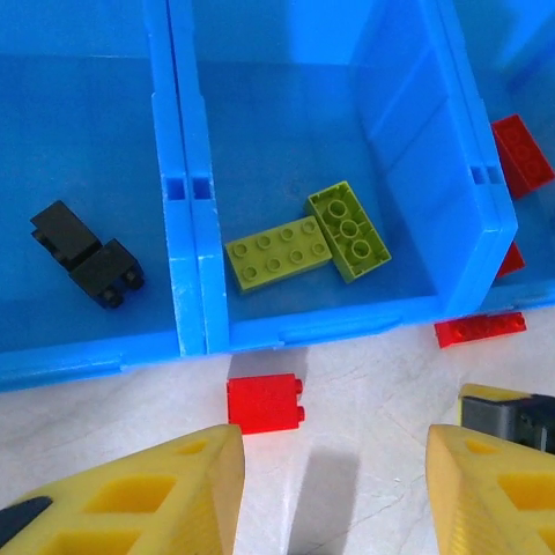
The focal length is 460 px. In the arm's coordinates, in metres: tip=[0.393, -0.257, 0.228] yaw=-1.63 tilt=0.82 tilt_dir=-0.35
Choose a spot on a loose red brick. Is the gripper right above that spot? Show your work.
Loose red brick: at (265, 402)
Where the gripper would land: (235, 439)
Gap right in the picture ≈ 0.012 m
Gap up in the picture ≈ 0.020 m
Picture right, in the arm's axes = (cos(yaw), sin(yaw)) = (cos(-1.63), sin(-1.63)) = (-0.059, -0.998)
Picture up, in the arm's axes = (-sin(yaw), cos(yaw)) = (0.998, -0.059)
Move = gap right × picture right + gap up × picture up = 0.012 × (-0.059, -0.998) + 0.020 × (0.998, -0.059) = (0.019, -0.013) m
New position = tip + move = (0.393, -0.257) + (0.019, -0.013) = (0.412, -0.270) m
Length of the move = √(0.019² + (-0.013)²) = 0.023 m
Lined up (within 0.02 m)? 0.023 ≥ 0.02, so no
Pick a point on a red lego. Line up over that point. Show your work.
Red lego: at (523, 154)
Where the gripper would land: (235, 439)
Gap right in the picture ≈ 0.215 m
Gap up in the picture ≈ 0.219 m
Picture right, in the arm's axes = (cos(yaw), sin(yaw)) = (cos(-1.63), sin(-1.63)) = (-0.059, -0.998)
Picture up, in the arm's axes = (-sin(yaw), cos(yaw)) = (0.998, -0.059)
Move = gap right × picture right + gap up × picture up = 0.215 × (-0.059, -0.998) + 0.219 × (0.998, -0.059) = (0.206, -0.227) m
New position = tip + move = (0.393, -0.257) + (0.206, -0.227) = (0.599, -0.484) m
Length of the move = √(0.206² + (-0.227)²) = 0.307 m
Already lined up (within 0.02 m)? 0.307 ≥ 0.02, so no
